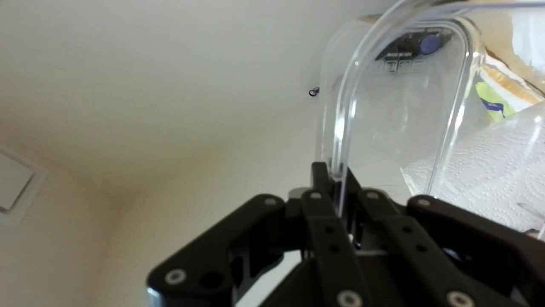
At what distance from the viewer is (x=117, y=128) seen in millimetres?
1496

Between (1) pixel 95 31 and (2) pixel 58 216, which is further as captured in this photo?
(2) pixel 58 216

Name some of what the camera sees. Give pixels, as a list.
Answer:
- clear plastic container [408, 107]

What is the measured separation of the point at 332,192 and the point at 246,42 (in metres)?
1.218

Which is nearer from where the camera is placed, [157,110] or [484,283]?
[484,283]

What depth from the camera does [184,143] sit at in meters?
1.620

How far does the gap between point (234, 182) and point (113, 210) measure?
89.0cm

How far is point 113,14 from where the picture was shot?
1.118 m

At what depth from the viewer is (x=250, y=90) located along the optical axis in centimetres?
143.5

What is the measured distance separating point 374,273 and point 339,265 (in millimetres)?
15

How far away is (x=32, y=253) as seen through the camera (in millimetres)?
1438

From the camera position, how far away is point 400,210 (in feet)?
0.398

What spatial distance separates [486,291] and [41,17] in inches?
56.12

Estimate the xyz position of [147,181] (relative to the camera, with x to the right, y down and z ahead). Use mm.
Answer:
(-737, 158, 1802)

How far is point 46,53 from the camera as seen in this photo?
118.7cm

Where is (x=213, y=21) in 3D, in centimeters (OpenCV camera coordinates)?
(-23.3, -50.6, 118.6)

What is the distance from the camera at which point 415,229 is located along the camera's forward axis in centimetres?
9.8
